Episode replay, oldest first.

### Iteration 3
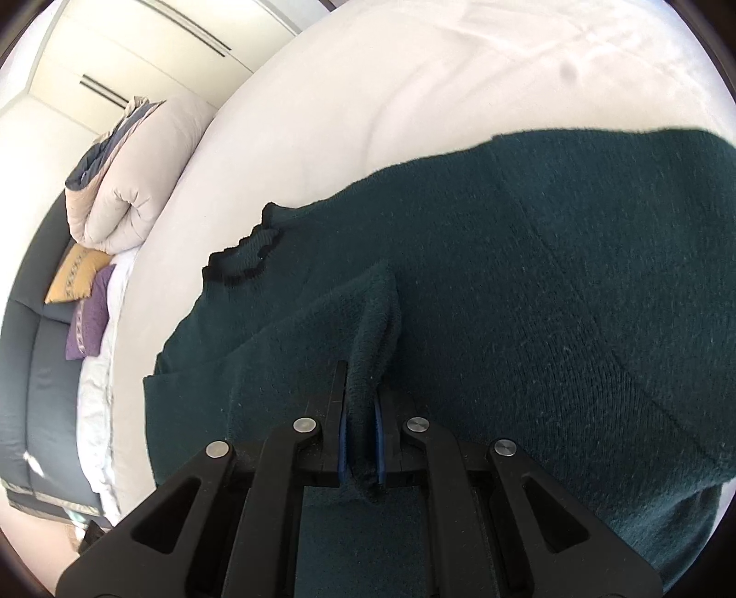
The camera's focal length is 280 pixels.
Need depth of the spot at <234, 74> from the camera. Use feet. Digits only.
4.4

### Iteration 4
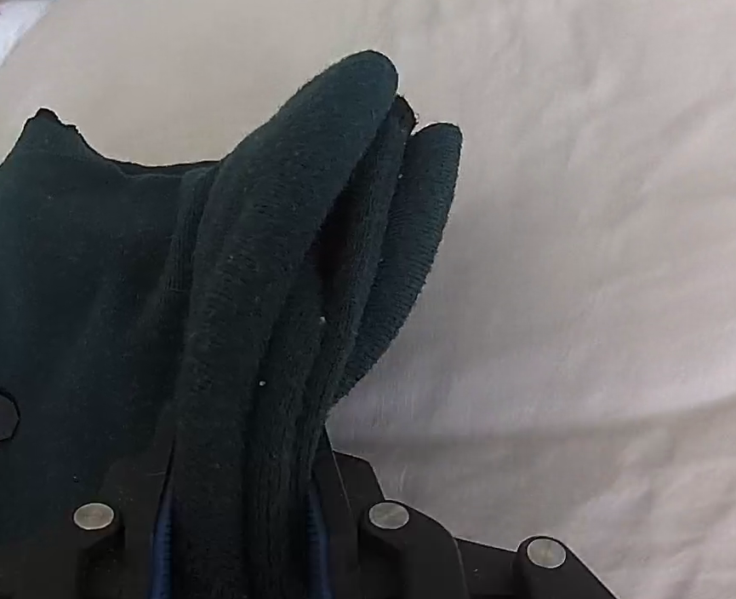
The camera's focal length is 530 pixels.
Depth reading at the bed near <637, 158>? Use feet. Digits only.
0.6
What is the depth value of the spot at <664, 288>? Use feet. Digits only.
0.5
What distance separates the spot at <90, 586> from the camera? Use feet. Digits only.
0.2
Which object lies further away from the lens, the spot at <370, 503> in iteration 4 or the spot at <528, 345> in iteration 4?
spot at <528, 345> in iteration 4
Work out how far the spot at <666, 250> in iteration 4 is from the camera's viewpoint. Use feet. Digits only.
0.6
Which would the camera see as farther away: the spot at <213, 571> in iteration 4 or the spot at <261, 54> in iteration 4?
spot at <261, 54> in iteration 4
